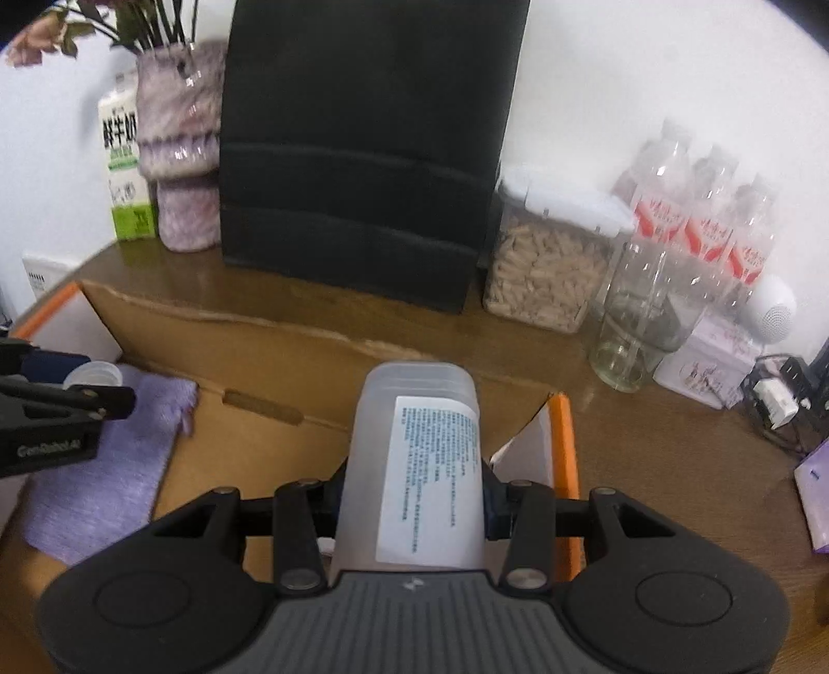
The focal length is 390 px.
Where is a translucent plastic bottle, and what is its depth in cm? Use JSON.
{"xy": [413, 504], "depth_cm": 9.0}
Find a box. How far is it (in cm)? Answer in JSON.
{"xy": [709, 368], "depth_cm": 28.2}
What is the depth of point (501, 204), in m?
0.288
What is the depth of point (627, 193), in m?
0.299
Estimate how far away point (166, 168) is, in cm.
28.8
